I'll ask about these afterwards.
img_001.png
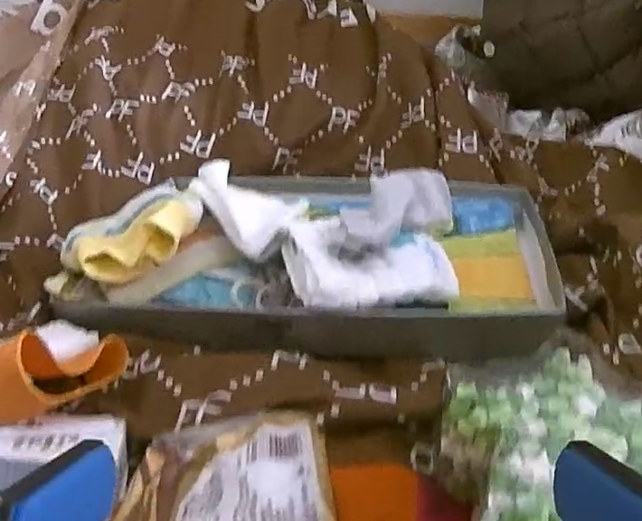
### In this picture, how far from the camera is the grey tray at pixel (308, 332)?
Looks like 50.3 cm.

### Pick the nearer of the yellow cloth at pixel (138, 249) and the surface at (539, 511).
I'd say the surface at (539, 511).

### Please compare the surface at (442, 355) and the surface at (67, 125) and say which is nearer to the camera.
The surface at (442, 355), by the look of it.

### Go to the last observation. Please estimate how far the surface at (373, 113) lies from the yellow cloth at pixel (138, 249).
Close to 44.0 cm.

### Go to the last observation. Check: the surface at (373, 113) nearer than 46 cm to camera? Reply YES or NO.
NO

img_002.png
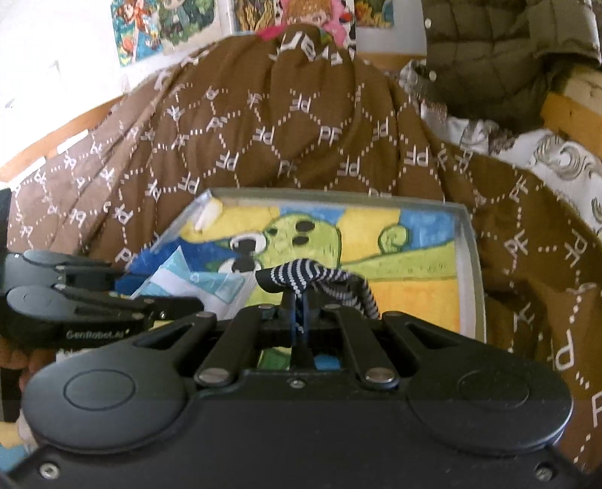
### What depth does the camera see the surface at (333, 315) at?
About 10.1 cm from the camera.

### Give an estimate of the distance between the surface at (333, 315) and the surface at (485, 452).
Somewhere around 7.2 cm.

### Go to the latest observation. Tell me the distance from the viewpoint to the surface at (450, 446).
Depth: 3.9 cm.

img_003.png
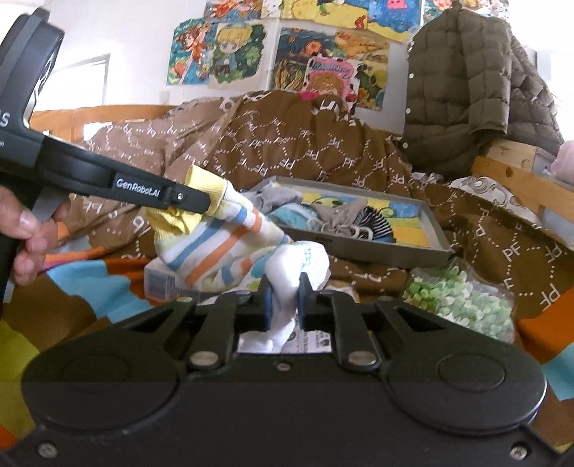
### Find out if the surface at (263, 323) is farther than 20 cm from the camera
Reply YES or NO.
NO

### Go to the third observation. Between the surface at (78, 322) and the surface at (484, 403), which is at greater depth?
The surface at (78, 322) is the more distant one.

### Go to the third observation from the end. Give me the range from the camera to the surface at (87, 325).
About 51.4 cm.

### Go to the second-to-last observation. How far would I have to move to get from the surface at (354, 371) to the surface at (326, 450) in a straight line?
Around 2.5 cm.

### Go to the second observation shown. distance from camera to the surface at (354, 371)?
It's roughly 6.4 cm from the lens.

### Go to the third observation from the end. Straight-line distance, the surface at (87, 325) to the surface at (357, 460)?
Looks like 23.7 cm.

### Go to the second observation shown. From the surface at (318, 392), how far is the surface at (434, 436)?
2.7 cm or so.

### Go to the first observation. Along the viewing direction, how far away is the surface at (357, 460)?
I'd say 43.0 cm.

